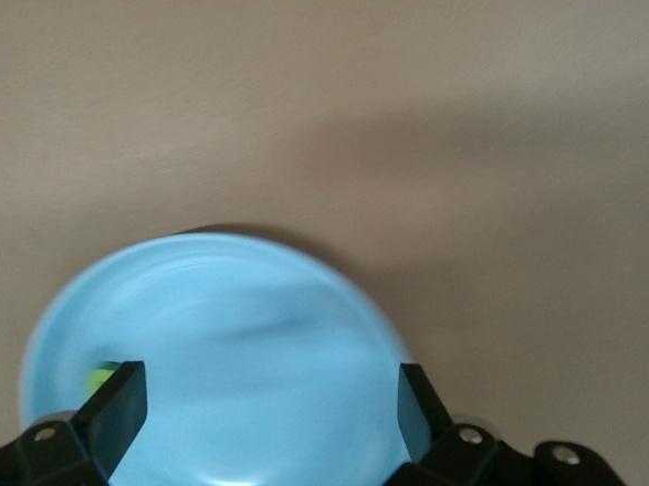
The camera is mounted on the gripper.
Estimate how far from the lens the blue plate at <271, 358> is.
A. 38.4 centimetres
B. 23.1 centimetres
B
Tell me the sideways offset of the blue plate at <271, 358> relative to the end effector.
left 0.5 centimetres
